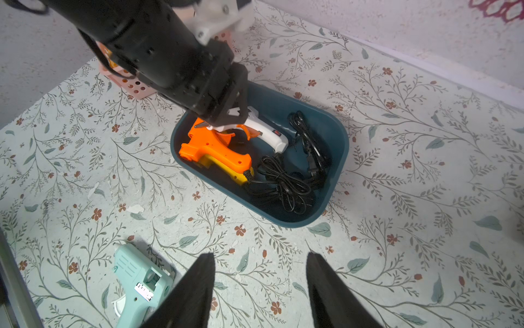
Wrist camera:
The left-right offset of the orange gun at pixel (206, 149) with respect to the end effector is 85 millimetres left.
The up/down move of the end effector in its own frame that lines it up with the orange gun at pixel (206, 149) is 25 millimetres down.
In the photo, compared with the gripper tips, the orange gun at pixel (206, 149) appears higher.
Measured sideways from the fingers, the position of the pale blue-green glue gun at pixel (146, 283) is 158 millimetres left.
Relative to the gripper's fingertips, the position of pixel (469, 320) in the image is lower.
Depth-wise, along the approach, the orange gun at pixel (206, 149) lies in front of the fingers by 198 millimetres.
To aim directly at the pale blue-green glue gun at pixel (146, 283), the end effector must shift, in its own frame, down.
